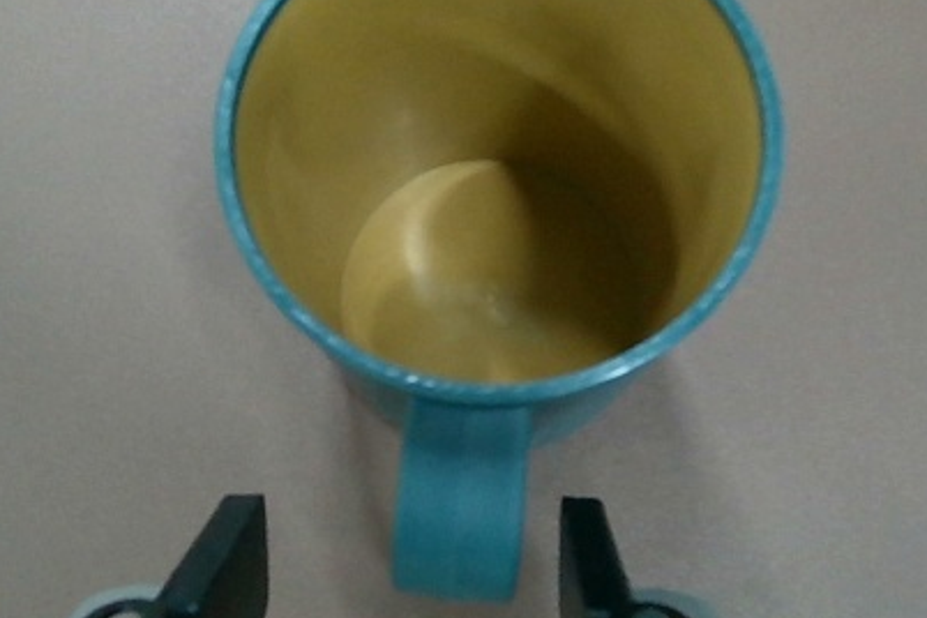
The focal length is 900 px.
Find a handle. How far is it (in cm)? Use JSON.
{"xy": [466, 457], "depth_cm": 12.3}
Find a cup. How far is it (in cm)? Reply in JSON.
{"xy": [496, 130], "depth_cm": 21.3}
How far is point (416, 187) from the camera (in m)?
0.228
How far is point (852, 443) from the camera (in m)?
0.207
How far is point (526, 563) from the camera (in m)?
0.199
